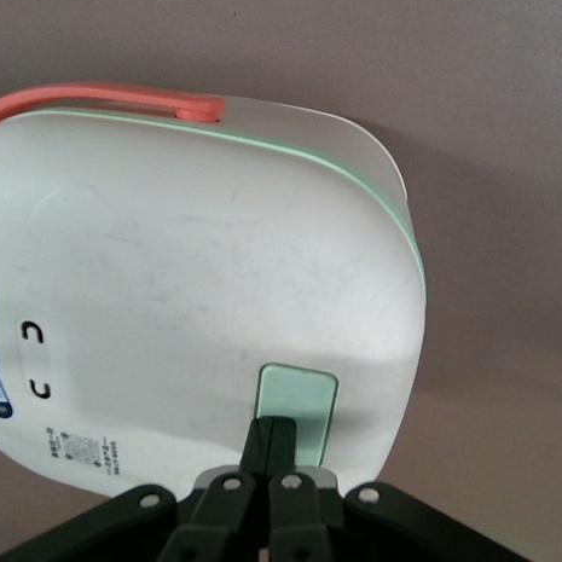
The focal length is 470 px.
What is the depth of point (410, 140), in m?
0.287
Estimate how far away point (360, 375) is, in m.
0.152
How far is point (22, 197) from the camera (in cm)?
14.2
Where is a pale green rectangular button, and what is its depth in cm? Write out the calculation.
Location: (305, 399)
Endpoints: (255, 407), (330, 422)
Apparent size = sqrt((330 - 255)^2 + (422 - 407)^2) = 76 px
Actual size ≈ 2.6 cm
Distance from the camera = focal length * actual size / apparent size = 470 * 2.6 / 76 = 16.1 cm
